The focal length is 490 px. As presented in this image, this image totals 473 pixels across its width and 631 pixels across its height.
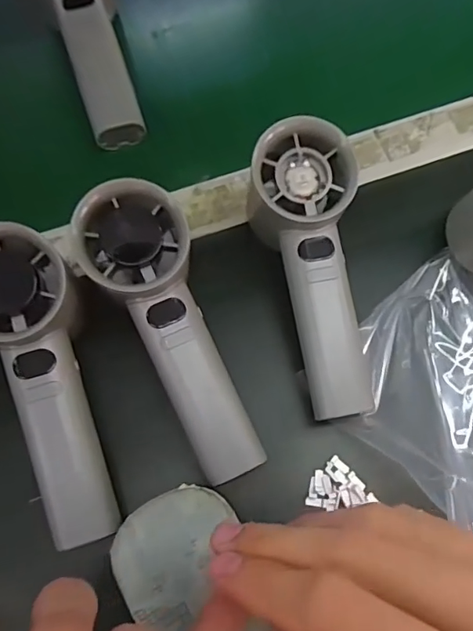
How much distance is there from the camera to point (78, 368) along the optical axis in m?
0.26

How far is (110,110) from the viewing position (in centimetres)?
34.0

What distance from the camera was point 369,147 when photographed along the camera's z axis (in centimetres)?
34.7

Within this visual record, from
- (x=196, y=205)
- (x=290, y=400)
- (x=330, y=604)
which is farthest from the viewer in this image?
(x=196, y=205)

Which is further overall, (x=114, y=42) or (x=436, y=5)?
(x=436, y=5)

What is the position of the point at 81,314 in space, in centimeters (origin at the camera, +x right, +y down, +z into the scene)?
(-8.6, 0.1, 27.9)

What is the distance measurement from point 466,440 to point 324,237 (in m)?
0.14

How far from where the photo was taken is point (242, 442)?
250 mm

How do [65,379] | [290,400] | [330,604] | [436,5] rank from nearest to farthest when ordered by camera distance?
[330,604], [65,379], [290,400], [436,5]

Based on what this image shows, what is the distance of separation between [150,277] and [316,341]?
0.09 metres

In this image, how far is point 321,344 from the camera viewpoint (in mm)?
267

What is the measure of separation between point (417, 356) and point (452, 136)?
16.8 cm

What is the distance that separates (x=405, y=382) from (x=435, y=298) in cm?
6.1

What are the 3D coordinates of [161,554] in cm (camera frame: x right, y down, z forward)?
(-3.5, 11.2, 21.7)

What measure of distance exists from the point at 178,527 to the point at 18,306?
134 millimetres

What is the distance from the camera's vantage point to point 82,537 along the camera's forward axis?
0.23m

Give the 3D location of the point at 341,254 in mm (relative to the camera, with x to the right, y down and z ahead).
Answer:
(59, -33, 279)

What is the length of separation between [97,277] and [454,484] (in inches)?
8.02

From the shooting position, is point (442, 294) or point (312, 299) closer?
point (312, 299)

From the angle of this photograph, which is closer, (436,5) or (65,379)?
(65,379)

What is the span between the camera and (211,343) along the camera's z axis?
0.26 m

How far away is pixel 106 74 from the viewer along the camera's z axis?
1.142 feet

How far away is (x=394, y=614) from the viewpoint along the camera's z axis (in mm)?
110
